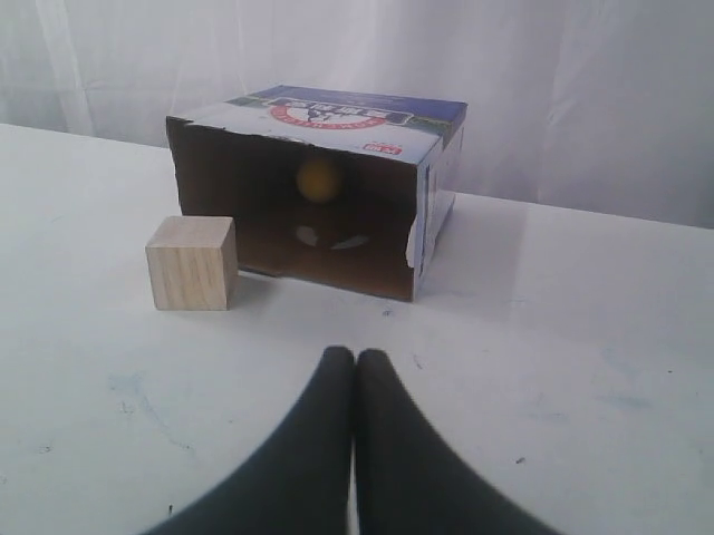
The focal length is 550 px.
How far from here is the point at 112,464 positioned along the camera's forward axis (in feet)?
1.08

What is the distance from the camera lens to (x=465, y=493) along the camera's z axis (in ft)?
0.22

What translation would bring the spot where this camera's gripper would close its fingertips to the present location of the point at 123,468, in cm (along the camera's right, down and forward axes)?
(-13.6, 10.1, 20.7)

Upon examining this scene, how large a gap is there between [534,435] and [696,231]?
1.373ft

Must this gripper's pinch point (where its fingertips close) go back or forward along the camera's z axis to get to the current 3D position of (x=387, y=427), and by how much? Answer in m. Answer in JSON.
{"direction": "back", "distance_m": 0.036}

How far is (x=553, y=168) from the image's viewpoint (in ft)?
2.48

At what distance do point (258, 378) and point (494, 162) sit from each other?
20.09 inches

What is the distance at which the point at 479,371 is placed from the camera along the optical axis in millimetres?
411

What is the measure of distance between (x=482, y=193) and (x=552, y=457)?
19.95 inches

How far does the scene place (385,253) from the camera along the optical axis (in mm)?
559

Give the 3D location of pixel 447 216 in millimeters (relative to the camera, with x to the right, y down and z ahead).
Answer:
(110, -32, 653)

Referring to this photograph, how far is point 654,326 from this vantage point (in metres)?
0.47

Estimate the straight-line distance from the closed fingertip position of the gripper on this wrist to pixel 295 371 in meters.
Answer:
0.29

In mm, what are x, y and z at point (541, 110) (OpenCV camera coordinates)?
(245, -175, 728)

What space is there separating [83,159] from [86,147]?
61mm

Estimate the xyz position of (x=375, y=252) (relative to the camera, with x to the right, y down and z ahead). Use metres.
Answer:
(0.020, 0.009, 0.561)

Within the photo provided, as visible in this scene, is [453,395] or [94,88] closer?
[453,395]

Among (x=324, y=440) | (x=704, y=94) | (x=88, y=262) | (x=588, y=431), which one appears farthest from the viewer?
(x=704, y=94)

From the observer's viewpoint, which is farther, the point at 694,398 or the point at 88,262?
the point at 88,262

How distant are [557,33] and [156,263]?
1.790 ft

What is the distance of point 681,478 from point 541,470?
0.271 feet

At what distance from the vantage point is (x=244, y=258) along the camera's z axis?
0.54 meters

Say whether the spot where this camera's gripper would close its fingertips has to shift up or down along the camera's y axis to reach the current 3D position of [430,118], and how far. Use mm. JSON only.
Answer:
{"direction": "up", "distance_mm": 155}

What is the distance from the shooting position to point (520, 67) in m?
0.71

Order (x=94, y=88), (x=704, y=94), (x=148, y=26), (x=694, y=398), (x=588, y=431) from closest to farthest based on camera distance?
(x=588, y=431) → (x=694, y=398) → (x=704, y=94) → (x=148, y=26) → (x=94, y=88)

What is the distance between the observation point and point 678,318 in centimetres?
48.1
